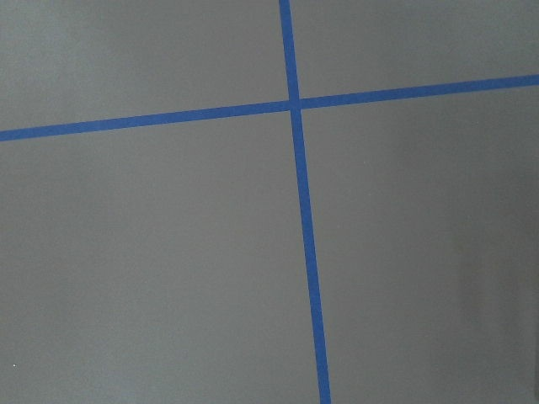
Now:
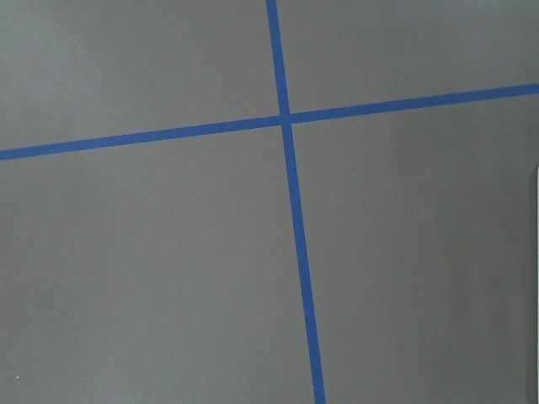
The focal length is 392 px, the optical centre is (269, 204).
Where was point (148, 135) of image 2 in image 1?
[152, 118]
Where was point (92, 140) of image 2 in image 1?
[93, 122]
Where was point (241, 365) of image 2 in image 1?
[244, 357]
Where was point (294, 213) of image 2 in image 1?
[302, 202]
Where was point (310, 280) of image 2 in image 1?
[317, 271]
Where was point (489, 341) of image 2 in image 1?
[499, 336]
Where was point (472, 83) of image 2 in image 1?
[488, 72]
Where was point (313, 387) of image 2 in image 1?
[318, 380]
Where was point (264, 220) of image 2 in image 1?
[270, 208]
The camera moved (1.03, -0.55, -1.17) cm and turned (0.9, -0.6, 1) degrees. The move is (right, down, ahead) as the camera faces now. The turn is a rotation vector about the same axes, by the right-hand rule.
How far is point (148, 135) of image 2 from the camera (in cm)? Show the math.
In image 1: (152, 118)
Lens distortion: small
Without the rotation = (152, 118) rotated by (-0.9, 0.6, -1) degrees = (155, 127)
Shift in y = 127 - 135 = -8 px, too small to triangulate
Depth by eye ~ 38.3 cm
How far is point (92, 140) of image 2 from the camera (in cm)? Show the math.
In image 1: (93, 122)
Lens distortion: small
Without the rotation = (93, 122) rotated by (-0.9, 0.6, -1) degrees = (97, 132)
Shift in y = 132 - 140 = -8 px, too small to triangulate
Depth by eye ~ 38.4 cm
